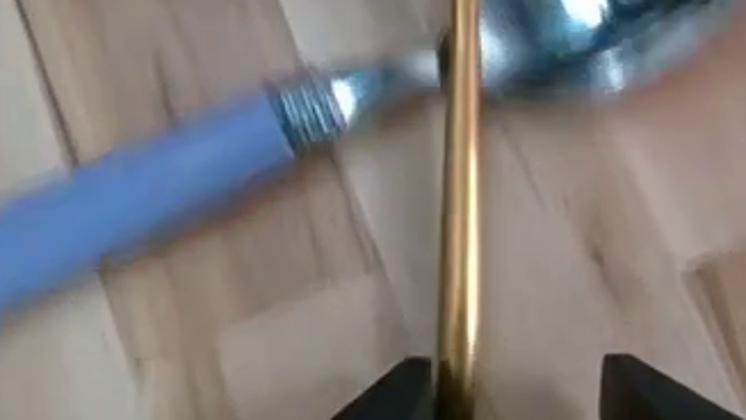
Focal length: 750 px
If a card slides sideways across the lens and the pale blue handle @ (76, 238) is still visible after the gold spoon @ (455, 192) is hidden, which side did the card come from, left or right?
[a] left [b] right
b
Sweeping the gold spoon @ (455, 192) closer to the pale blue handle @ (76, 238): fingers go on which side of the gold spoon @ (455, 192), right or left, in the camera view?
[a] left [b] right
b
